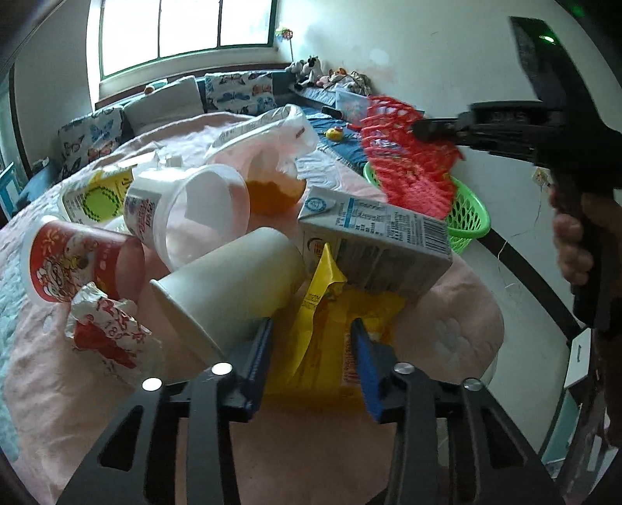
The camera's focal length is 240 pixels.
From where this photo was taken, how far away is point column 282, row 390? 106 mm
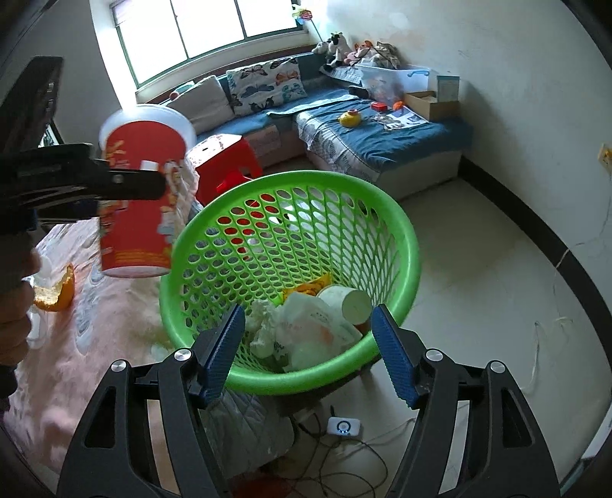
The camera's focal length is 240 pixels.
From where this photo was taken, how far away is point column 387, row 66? 1158 mm
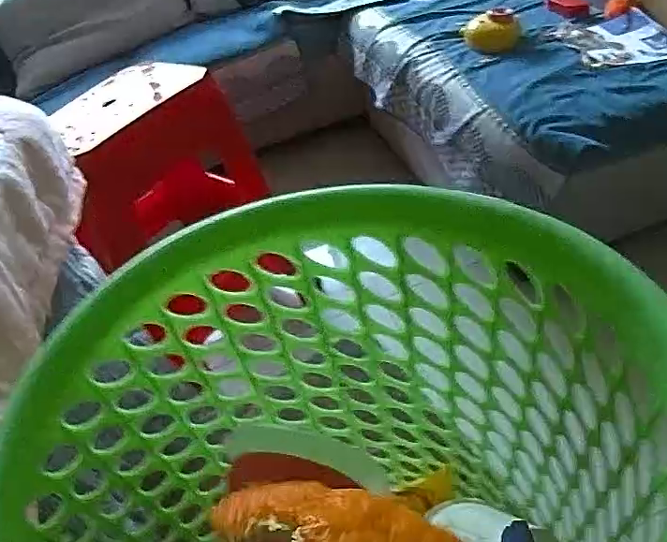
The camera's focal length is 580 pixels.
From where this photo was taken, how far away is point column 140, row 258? 254 mm
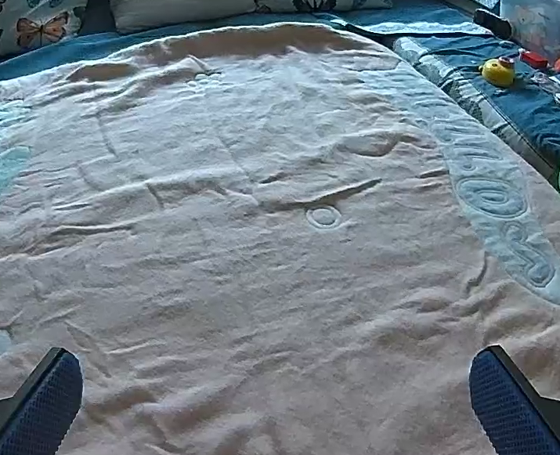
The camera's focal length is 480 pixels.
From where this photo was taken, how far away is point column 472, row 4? 1815 mm
